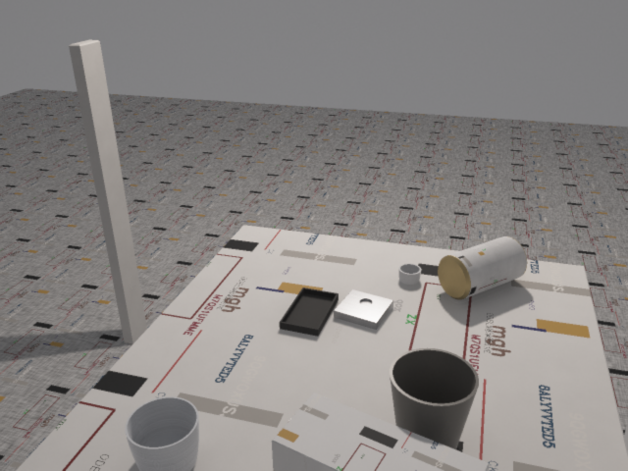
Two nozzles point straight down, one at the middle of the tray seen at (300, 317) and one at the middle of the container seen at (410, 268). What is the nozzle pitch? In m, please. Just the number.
0.177

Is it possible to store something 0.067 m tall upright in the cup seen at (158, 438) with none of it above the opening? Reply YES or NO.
NO

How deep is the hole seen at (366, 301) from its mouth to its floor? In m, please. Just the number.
0.004

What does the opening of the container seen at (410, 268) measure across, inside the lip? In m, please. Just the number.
0.029

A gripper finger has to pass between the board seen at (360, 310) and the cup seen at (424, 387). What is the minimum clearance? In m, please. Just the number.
0.168

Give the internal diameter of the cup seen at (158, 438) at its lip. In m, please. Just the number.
0.066

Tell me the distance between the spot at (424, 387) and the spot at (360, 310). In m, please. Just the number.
0.205

